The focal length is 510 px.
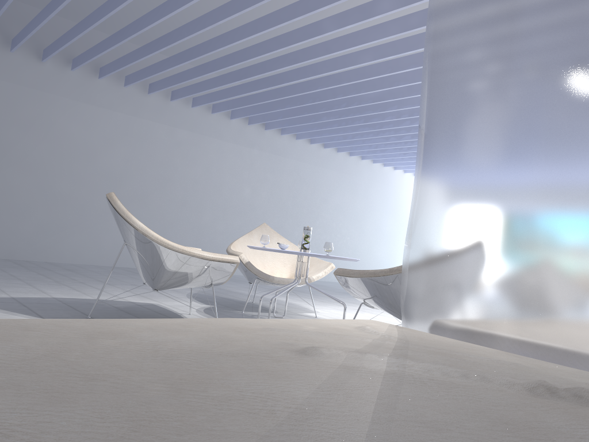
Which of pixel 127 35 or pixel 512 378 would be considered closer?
pixel 512 378

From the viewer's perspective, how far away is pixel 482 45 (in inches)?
53.5

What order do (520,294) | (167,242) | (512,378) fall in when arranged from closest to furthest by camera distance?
(512,378)
(520,294)
(167,242)

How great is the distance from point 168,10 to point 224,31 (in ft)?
6.01

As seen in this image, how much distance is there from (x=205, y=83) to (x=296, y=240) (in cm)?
346

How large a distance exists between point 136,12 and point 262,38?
1.51 metres

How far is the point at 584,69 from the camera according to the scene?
3.80 ft

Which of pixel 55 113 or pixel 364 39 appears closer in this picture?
pixel 364 39

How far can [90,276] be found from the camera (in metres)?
5.34

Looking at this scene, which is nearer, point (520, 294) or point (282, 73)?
point (520, 294)

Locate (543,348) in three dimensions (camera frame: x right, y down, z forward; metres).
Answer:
(0.58, 0.29, 1.18)

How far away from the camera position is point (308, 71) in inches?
224

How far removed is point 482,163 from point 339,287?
7190 millimetres

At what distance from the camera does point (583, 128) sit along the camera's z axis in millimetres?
1134

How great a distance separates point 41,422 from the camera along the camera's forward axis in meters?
0.40

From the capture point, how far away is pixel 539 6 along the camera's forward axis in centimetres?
127

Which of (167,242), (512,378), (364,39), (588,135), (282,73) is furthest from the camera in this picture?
(282,73)

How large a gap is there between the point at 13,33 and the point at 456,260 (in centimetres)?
649

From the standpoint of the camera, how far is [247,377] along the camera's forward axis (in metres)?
0.60

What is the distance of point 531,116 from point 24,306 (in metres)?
3.03

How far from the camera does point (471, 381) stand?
2.25ft

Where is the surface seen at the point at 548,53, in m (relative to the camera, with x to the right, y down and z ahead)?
(0.61, -0.40, 1.23)

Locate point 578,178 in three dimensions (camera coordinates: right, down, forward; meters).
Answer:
(0.63, -0.09, 1.13)
